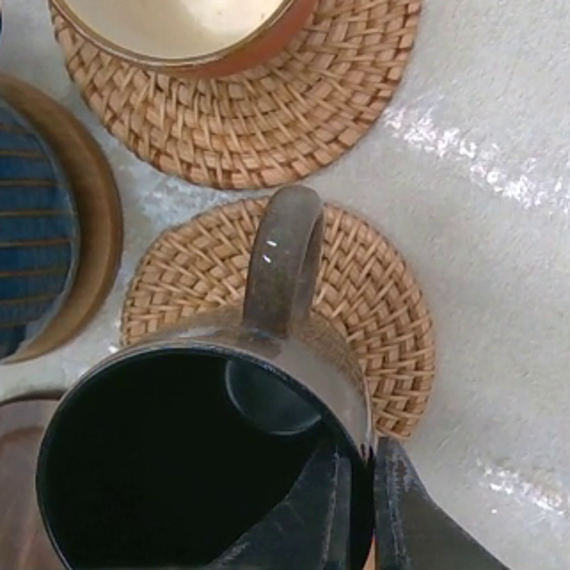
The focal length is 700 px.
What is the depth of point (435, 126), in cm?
20.6
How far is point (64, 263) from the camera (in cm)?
18.9
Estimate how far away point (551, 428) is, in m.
0.23
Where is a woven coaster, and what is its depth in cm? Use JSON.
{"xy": [260, 128], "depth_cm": 20.3}
